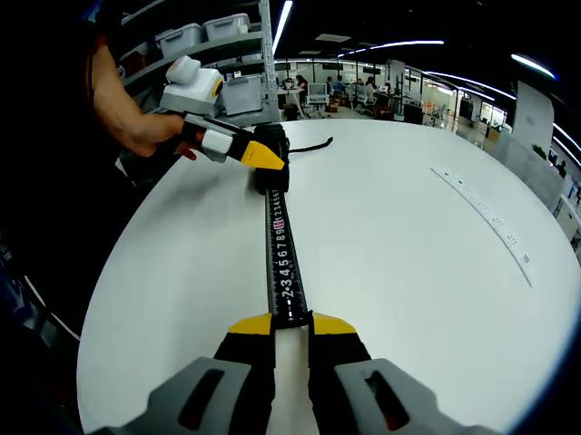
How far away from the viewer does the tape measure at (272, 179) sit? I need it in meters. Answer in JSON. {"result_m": 0.240}
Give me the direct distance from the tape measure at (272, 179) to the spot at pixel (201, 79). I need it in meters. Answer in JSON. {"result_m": 0.169}
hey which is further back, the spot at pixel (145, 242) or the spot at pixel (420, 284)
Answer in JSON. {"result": "spot at pixel (145, 242)"}
